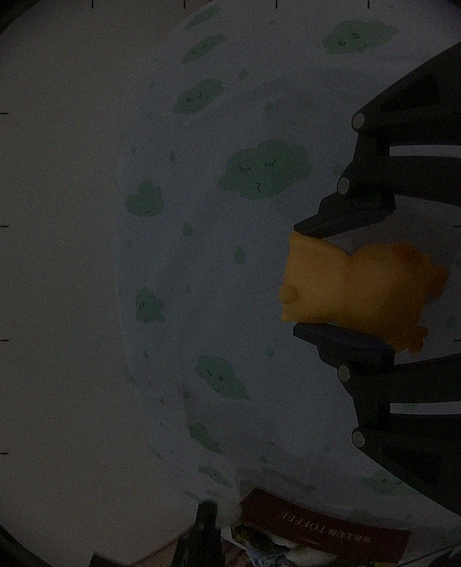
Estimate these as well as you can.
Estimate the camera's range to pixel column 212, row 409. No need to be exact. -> About 9 inches.
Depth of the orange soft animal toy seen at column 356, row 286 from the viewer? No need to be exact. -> About 3 inches.
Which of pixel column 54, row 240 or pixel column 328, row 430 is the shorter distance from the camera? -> Pixel column 328, row 430.
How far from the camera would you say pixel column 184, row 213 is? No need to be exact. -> About 8 inches.
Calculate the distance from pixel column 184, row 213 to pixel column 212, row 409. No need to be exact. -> About 8 inches.
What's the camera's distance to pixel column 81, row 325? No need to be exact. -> About 10 inches.
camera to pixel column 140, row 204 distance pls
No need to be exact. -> About 10 inches.
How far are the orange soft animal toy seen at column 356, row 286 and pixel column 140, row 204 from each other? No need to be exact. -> About 10 inches.
